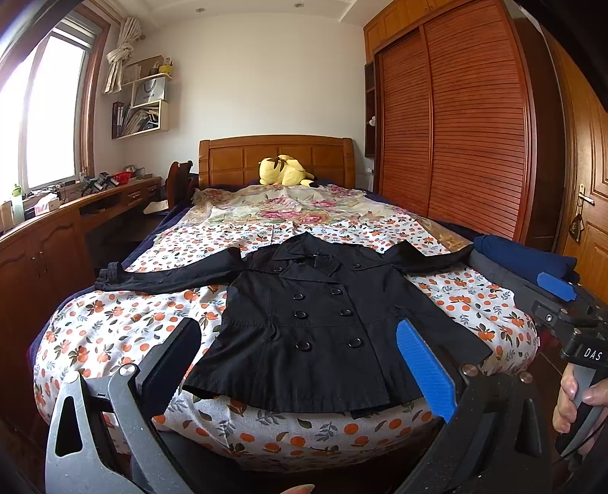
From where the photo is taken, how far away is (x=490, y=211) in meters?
0.734

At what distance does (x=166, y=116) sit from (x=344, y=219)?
1.805 m

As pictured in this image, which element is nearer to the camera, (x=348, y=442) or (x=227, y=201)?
(x=348, y=442)

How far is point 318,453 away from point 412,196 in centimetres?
151.3

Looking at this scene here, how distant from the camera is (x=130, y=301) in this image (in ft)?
1.511

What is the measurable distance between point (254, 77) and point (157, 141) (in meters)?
1.062

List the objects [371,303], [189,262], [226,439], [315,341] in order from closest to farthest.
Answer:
[226,439]
[315,341]
[371,303]
[189,262]

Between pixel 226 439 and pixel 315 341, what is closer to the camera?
pixel 226 439

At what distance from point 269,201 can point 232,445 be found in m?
1.465

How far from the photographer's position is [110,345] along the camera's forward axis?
309 millimetres

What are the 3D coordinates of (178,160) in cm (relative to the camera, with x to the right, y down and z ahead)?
(-107.8, -88.9, 182.7)

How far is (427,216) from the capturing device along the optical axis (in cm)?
123.1

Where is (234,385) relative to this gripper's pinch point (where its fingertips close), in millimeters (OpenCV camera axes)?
(-82, 133, 139)

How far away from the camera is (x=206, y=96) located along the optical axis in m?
1.620

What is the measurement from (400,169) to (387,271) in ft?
4.100

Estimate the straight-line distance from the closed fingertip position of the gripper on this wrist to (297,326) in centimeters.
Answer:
28.5

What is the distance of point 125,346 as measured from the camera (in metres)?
0.319

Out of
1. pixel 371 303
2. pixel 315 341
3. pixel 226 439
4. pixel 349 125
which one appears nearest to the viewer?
pixel 226 439

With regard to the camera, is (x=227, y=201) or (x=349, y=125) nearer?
(x=227, y=201)

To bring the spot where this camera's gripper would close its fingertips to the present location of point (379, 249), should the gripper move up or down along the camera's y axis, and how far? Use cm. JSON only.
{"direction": "up", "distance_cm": 6.5}

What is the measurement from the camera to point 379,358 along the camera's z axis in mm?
317

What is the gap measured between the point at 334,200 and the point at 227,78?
1509mm

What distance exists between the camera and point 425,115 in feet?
3.519

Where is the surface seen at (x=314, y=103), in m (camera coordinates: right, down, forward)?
(0.167, -1.439, 1.839)

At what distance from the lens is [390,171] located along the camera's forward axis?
1.662 metres

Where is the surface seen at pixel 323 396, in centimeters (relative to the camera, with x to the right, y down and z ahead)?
(3.4, 17.6, 25.9)

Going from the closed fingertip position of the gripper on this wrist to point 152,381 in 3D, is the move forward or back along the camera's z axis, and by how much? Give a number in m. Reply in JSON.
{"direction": "back", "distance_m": 0.066}
